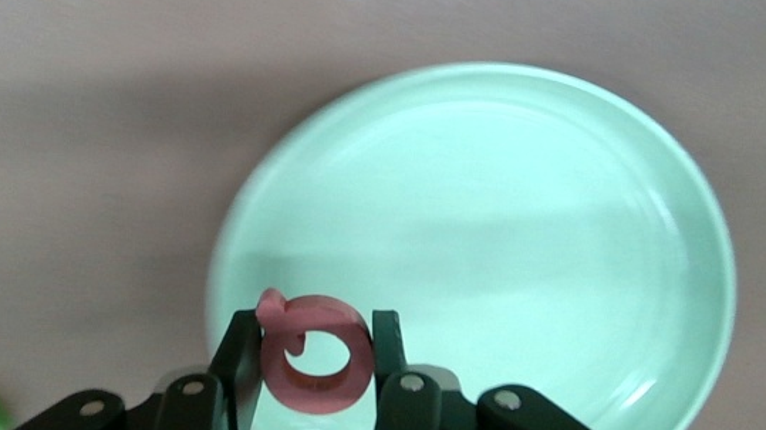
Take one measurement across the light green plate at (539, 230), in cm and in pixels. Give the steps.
Physical size: about 18.5 cm
Opposite edges: (255, 173), (733, 305)
Apparent size = sqrt((733 - 255)^2 + (305 - 173)^2) = 496 px
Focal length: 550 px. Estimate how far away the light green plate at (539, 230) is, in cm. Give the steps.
Distance from the camera = focal length * physical size / apparent size = 550 * 18.5 / 496 = 20.5 cm
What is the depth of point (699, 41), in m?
0.212
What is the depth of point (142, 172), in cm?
22.5
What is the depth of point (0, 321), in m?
0.239
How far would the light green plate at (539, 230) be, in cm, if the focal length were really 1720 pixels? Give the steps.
Distance from the camera = focal length * physical size / apparent size = 1720 * 18.5 / 496 = 64.2 cm
